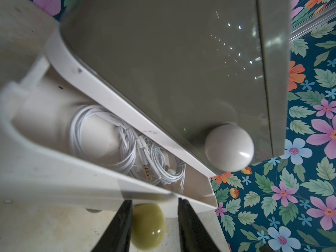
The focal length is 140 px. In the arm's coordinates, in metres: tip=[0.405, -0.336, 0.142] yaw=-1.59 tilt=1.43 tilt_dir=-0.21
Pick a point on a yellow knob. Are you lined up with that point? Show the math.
Yellow knob: pixel (148, 227)
Where the gripper would land if lowered straight down: (60, 239)
Error right in the picture ≈ -0.010 m, after correcting for the viewing angle (in raw pixels, the point is right of the landing spot)
Error up in the picture ≈ -0.014 m, after correcting for the viewing angle (in raw pixels, the point is above the landing spot)
Picture right, in the arm's axes = (cos(yaw), sin(yaw)) = (cos(-1.59), sin(-1.59)) = (-0.019, -1.000)
Picture up, in the arm's axes = (-sin(yaw), cos(yaw)) = (1.000, -0.019)
Move = error right × picture right + error up × picture up = -0.010 × (-0.019, -1.000) + (-0.014) × (1.000, -0.019) = (-0.014, 0.010) m
Goal = tip + move = (0.405, -0.336) + (-0.014, 0.010) = (0.391, -0.326) m
Length of the move = √((-0.014)² + 0.010²) = 0.017 m
Lined up (within 0.02 m)? 0.017 < 0.02, so yes
